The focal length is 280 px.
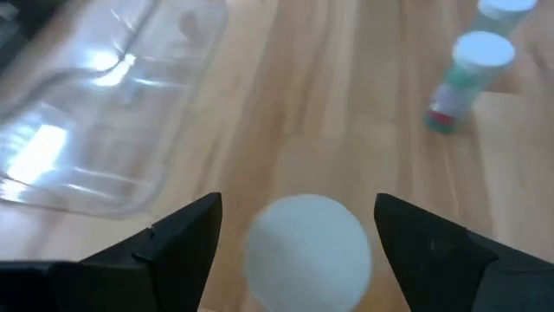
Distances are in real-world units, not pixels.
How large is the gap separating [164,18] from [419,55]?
25.2 cm

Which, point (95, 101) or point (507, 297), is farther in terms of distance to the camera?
point (95, 101)

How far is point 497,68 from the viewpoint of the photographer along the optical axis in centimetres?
14.3

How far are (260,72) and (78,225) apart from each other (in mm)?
177

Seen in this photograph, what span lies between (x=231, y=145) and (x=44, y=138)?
0.158m

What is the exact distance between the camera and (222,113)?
223 mm

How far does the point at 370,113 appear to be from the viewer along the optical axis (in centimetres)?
20.9

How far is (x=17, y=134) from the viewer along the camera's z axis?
23.1 cm

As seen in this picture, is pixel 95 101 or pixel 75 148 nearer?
pixel 75 148

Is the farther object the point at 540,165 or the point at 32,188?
the point at 32,188

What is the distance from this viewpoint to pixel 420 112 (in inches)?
8.09

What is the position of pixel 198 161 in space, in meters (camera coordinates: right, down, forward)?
(-0.058, 0.002, 0.203)

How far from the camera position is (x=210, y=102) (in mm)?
230

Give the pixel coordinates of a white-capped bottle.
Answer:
[308, 251]

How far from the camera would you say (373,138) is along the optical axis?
0.199 m

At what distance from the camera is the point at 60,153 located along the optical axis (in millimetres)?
217

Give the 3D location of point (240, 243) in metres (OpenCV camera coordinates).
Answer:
(-0.024, 0.052, 0.171)

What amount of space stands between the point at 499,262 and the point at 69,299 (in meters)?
0.077
